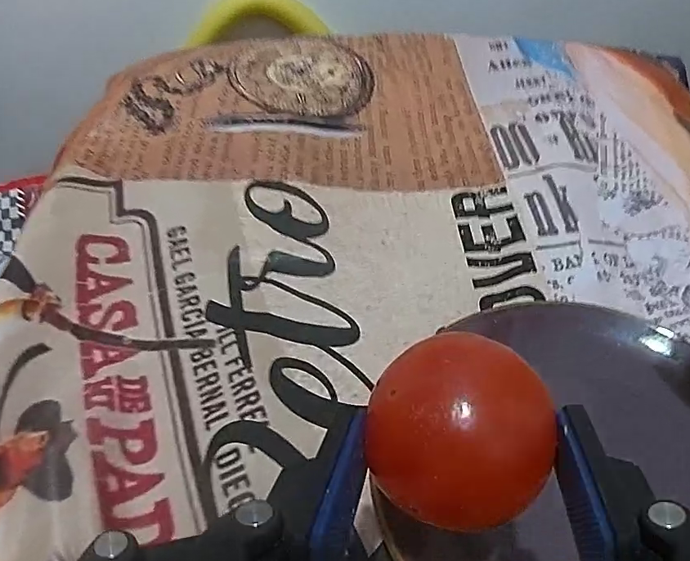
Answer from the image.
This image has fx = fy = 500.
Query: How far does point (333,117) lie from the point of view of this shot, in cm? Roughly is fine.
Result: I'd estimate 40 cm.
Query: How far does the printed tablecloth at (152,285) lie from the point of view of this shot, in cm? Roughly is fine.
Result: I'd estimate 29 cm.
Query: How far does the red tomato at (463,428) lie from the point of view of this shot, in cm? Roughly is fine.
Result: I'd estimate 10 cm.
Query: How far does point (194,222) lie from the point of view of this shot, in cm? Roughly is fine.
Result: I'd estimate 32 cm.
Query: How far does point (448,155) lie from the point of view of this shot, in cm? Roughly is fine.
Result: I'd estimate 38 cm.
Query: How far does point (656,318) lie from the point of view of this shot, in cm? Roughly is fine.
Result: I'd estimate 26 cm.
